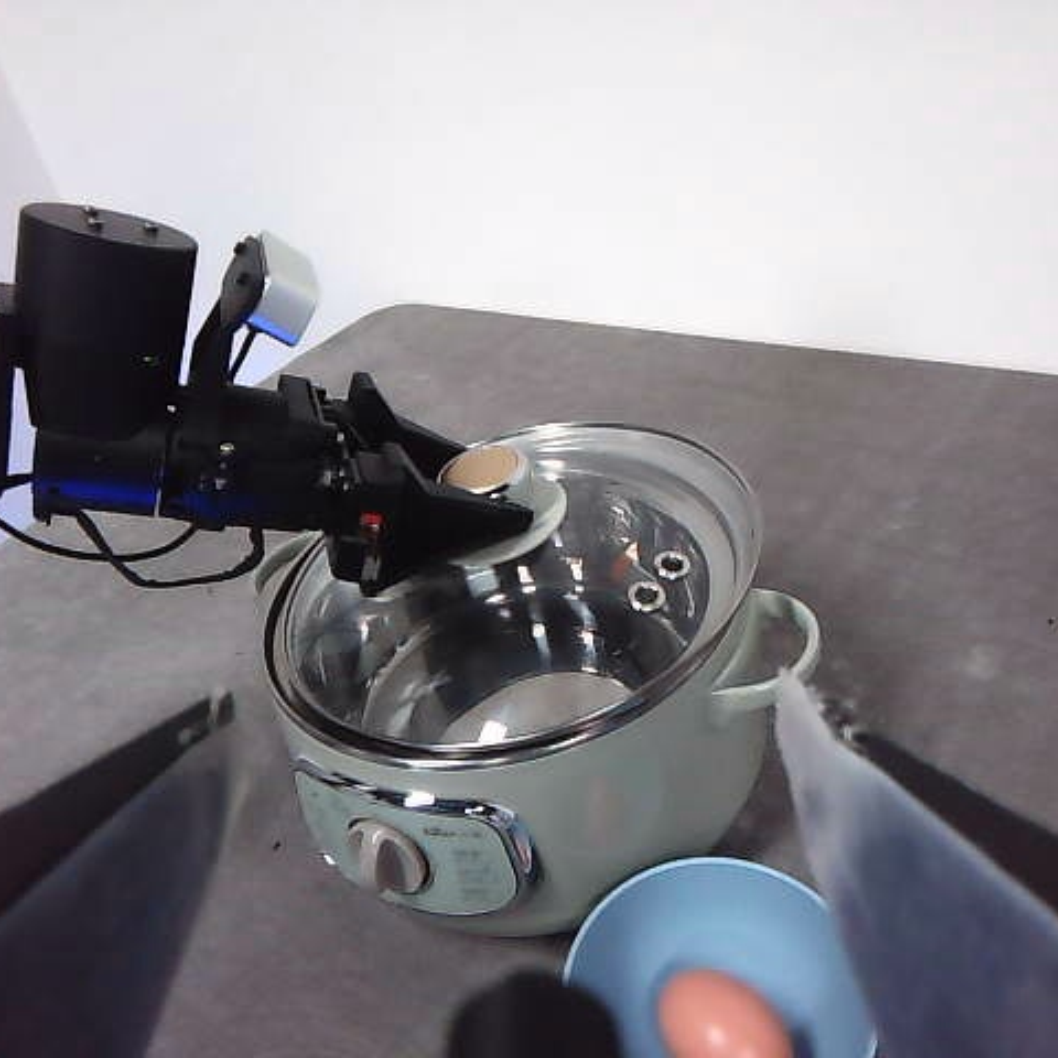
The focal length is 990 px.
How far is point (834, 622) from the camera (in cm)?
60.3
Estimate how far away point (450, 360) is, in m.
1.006
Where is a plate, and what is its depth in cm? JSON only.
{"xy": [620, 948], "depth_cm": 41.9}
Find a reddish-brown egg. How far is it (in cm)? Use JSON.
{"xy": [715, 1019], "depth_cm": 39.0}
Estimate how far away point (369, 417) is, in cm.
44.0
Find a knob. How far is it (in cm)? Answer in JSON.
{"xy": [486, 468], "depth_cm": 45.1}
